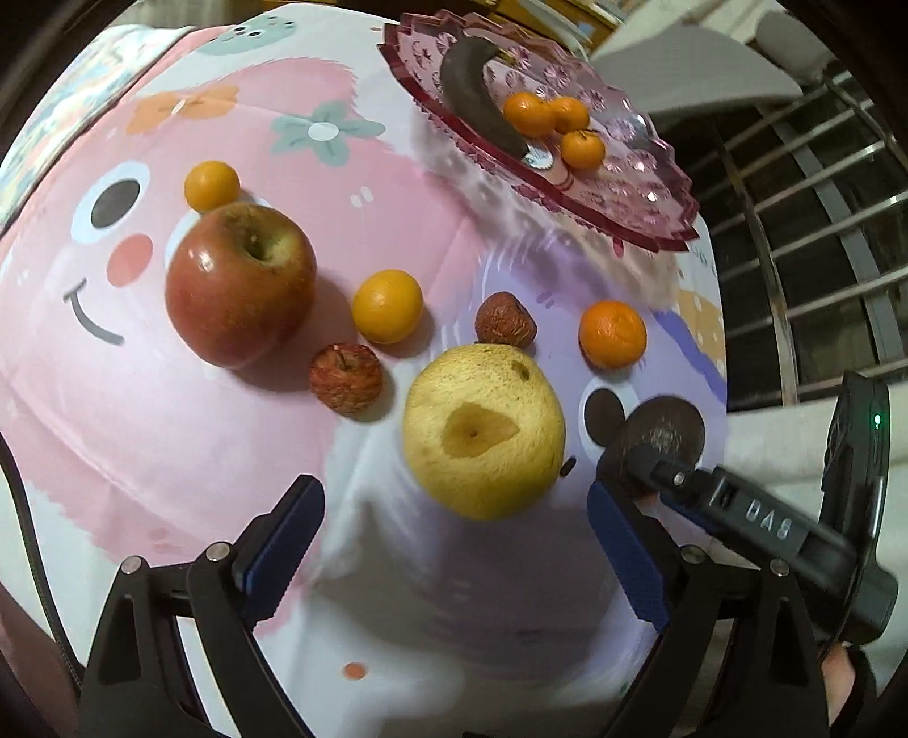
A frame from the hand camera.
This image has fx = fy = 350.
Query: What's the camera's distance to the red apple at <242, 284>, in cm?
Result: 9.6cm
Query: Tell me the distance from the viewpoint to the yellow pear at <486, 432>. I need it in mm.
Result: 126mm
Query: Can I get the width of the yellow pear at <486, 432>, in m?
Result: 0.061m
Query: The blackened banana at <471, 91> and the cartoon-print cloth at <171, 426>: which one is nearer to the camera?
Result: the cartoon-print cloth
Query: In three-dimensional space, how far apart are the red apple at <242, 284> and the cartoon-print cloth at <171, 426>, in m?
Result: 0.083m
